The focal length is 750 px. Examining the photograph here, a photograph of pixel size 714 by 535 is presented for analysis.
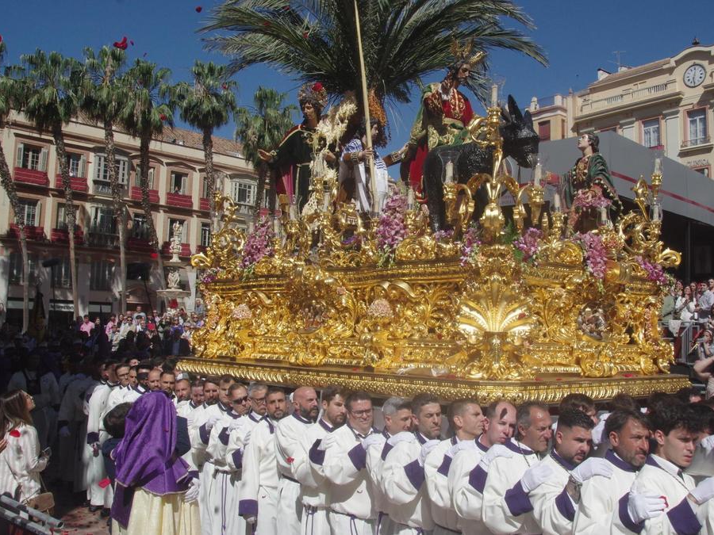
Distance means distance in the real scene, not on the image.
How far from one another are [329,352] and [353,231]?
165 cm

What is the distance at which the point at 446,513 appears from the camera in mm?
5262

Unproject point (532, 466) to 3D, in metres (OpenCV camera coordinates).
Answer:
(1.05, 1.19, 4.39)

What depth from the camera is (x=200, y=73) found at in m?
31.4

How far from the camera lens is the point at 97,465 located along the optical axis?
10.3 meters

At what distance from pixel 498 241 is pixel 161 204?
39.9 meters

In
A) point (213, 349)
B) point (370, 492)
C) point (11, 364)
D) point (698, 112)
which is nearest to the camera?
point (370, 492)

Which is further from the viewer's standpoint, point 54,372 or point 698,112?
point 698,112

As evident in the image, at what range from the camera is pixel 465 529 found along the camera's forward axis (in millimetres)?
5038

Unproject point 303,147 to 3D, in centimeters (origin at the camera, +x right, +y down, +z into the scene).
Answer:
(-76, -172, 1071)

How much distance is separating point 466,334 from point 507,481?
1.90 meters

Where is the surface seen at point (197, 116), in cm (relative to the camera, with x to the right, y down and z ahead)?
(-667, -634, 3161)

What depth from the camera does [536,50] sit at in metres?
10.1

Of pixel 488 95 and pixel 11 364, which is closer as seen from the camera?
pixel 488 95

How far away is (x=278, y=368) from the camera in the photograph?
8317mm

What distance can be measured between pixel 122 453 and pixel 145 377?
12.9 feet

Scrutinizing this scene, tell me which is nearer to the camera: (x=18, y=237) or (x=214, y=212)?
(x=214, y=212)

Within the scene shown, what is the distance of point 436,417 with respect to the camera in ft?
18.0

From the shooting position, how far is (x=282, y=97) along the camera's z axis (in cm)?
3109

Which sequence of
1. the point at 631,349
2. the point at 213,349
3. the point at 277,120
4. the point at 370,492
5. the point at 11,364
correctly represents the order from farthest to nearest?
1. the point at 277,120
2. the point at 11,364
3. the point at 213,349
4. the point at 631,349
5. the point at 370,492

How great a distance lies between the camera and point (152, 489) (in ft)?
19.5

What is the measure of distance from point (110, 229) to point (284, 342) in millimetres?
36965

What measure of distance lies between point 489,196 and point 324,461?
272cm
